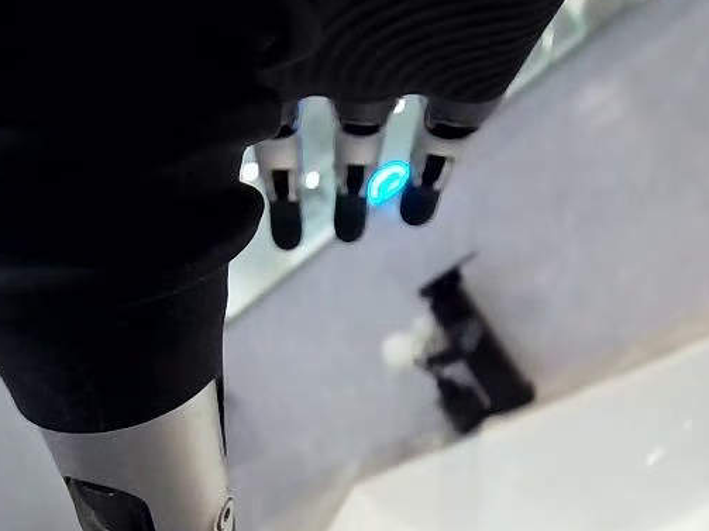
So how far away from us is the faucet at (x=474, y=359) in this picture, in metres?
0.539 metres

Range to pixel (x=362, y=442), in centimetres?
65.9 centimetres

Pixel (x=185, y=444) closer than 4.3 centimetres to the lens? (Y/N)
N

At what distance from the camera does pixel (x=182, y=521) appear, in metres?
0.080 metres

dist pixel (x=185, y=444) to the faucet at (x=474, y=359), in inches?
19.9 inches

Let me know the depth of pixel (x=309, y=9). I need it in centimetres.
6.0 centimetres

